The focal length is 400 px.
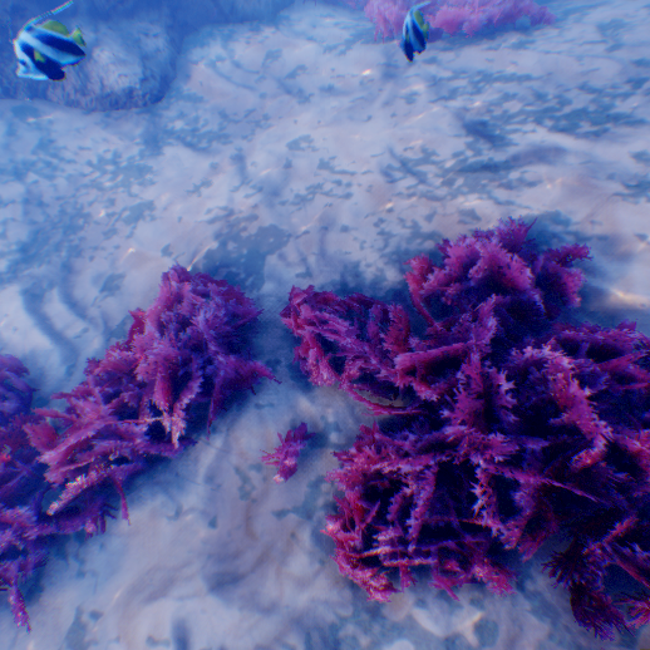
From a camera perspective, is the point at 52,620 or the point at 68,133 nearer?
the point at 52,620

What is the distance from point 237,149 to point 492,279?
14.9 feet

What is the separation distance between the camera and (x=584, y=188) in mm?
3918

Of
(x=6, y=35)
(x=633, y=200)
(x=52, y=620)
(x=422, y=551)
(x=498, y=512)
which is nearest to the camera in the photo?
(x=422, y=551)

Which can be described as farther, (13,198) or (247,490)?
(13,198)

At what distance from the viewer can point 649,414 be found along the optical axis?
2.38 m

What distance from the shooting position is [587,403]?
2.54 meters

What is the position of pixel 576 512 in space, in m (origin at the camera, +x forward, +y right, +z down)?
(2.38, 1.53, 1.14)

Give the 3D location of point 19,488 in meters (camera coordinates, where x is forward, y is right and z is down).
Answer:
(3.61, -2.74, 1.48)

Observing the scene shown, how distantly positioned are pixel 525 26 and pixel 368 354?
21.1 feet

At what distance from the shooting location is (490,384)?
8.50 ft

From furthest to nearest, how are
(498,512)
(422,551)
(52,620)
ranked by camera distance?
(52,620)
(498,512)
(422,551)

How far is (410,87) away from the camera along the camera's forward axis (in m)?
5.84

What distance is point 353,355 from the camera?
128 inches

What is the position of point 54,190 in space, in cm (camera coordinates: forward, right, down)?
(677, -447, -222)

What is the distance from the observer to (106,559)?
321 cm

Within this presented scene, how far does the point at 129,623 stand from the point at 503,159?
547 cm

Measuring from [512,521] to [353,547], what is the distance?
3.30ft

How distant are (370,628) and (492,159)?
454 centimetres

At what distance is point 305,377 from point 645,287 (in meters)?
2.88

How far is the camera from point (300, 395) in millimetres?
3533

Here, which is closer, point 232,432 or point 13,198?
point 232,432

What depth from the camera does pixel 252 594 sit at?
9.07ft
